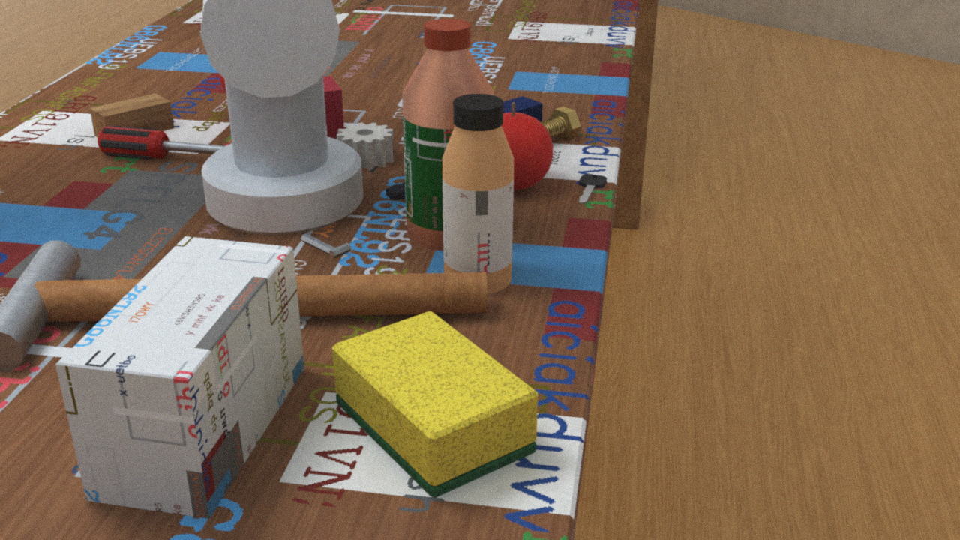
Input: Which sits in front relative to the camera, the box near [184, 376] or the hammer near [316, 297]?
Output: box
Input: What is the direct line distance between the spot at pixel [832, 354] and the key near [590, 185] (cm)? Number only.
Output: 139.1
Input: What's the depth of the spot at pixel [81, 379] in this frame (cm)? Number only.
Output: 44.6
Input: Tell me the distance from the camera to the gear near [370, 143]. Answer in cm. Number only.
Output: 82.2
